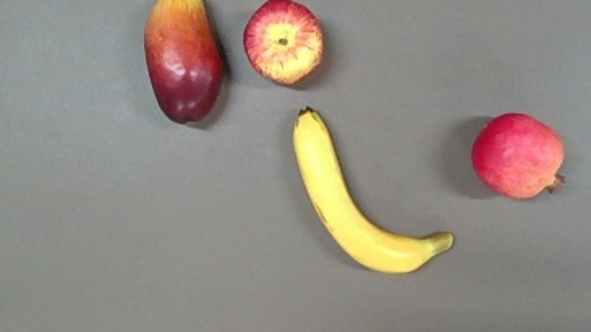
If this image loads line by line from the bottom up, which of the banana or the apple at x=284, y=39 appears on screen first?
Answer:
The banana.
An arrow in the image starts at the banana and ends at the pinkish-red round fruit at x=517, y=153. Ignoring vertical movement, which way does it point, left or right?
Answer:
Right.
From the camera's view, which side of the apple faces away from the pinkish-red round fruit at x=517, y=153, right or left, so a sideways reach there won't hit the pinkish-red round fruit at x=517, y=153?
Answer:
Left.
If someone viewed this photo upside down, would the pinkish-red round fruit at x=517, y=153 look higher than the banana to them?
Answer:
No.
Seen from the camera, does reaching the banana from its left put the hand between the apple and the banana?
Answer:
Yes.
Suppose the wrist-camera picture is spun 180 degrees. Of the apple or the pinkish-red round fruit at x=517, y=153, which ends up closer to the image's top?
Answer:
The pinkish-red round fruit.
